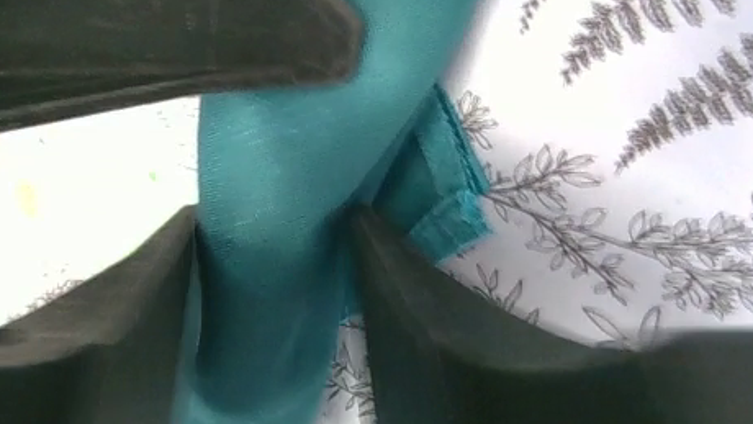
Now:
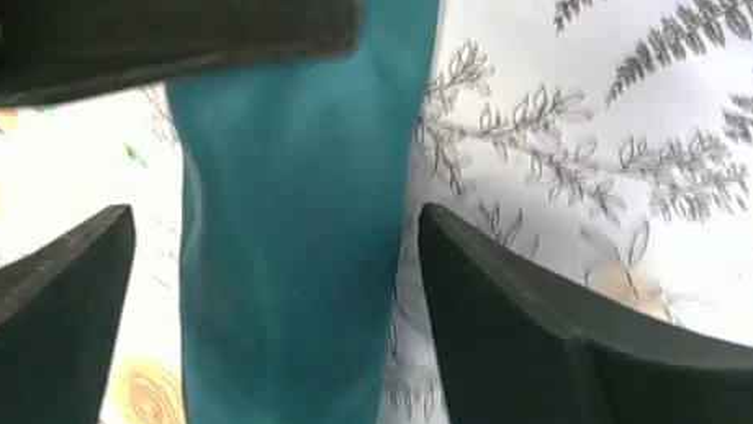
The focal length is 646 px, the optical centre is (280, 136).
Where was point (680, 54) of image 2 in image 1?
[701, 123]
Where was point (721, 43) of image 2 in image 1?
[751, 113]
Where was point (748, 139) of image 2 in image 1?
out of view
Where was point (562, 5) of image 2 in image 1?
[569, 57]
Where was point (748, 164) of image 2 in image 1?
out of view
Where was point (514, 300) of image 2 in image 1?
on the gripper
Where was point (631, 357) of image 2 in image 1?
on the gripper
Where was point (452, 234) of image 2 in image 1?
on the gripper
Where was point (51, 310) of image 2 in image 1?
on the gripper
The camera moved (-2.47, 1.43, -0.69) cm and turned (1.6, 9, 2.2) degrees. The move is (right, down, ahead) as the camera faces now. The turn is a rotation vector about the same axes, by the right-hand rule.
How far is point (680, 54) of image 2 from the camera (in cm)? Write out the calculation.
Same point in image 1: (701, 123)
Lens distortion: small
Corrected for the turn = (701, 123) rotated by (-1.6, -9, -2.2) degrees = (568, 128)
Shift in x = 568 - 680 = -112 px
Pixels from centre = 568 - 280 = 288 px
Depth = (focal length × move right - pixels from centre × move ahead) / shift = (646 × (-2.47) - 288 × (-0.69)) / (-112) = (-1595.62 - (-198.72)) / (-112) = -1396.9 / (-112) = 12.5 cm
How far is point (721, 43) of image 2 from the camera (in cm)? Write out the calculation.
Same point in image 1: (751, 113)
Lens distortion: small
Corrected for the turn = (751, 113) rotated by (-1.6, -9, -2.2) degrees = (609, 118)
Shift in x = 609 - 721 = -112 px
Pixels from centre = 609 - 280 = 329 px
Depth = (focal length × move right - pixels from centre × move ahead) / shift = (646 × (-2.47) - 329 × (-0.69)) / (-112) = (-1595.62 - (-227.01)) / (-112) = -1368.61 / (-112) = 12.2 cm
